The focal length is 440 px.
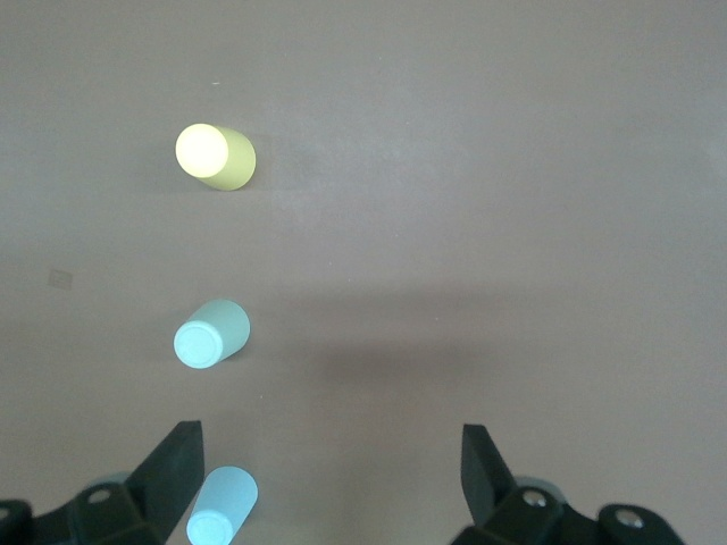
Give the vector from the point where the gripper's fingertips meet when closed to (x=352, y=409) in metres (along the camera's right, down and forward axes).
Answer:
(-0.008, 0.122, 0.426)

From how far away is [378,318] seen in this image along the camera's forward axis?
22.54 inches

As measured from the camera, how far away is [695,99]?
533 millimetres

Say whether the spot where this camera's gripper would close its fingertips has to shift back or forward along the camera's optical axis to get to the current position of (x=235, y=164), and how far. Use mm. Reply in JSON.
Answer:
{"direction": "forward", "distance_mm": 327}

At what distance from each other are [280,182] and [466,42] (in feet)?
0.93

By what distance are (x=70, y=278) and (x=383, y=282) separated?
40.7 cm

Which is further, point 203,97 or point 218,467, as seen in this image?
point 218,467

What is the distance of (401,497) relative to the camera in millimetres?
608

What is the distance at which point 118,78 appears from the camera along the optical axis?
0.54 m

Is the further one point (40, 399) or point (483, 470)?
point (40, 399)

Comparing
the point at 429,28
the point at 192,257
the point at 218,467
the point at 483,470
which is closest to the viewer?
the point at 483,470

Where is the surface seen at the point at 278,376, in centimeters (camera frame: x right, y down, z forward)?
(-11.6, 13.6, 58.5)

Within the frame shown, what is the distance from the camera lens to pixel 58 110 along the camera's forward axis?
0.54 meters

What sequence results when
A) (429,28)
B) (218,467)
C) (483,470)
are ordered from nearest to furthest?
(483,470)
(429,28)
(218,467)

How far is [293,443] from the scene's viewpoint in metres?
0.60

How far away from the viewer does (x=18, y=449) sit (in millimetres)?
600

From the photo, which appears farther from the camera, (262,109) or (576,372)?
(576,372)

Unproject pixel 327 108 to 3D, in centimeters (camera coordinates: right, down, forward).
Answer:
(-4.7, -20.4, 53.8)

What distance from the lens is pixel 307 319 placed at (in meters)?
0.57

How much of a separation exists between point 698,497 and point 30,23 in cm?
106.1

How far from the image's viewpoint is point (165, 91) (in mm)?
537

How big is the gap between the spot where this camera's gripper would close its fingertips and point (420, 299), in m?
0.41

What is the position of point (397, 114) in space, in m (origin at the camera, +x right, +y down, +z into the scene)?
(0.038, -0.197, 0.538)

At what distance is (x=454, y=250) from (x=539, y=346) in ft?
0.56

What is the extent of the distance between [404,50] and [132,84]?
1.104 ft

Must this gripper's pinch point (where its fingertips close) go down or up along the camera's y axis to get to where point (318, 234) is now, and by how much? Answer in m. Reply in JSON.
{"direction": "up", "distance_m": 0.110}
